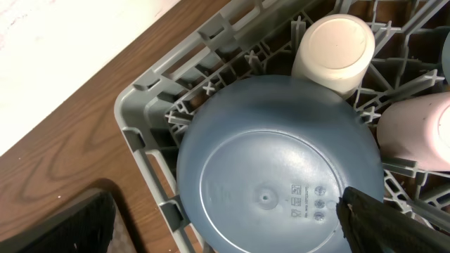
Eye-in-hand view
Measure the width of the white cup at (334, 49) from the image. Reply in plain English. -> I'd estimate 5.6 centimeters.
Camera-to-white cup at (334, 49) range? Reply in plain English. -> That's 18.3 centimeters.
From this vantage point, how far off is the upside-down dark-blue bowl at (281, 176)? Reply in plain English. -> Its depth is about 17.7 centimeters.
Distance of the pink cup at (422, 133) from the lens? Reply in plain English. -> Its depth is about 17.0 centimeters.
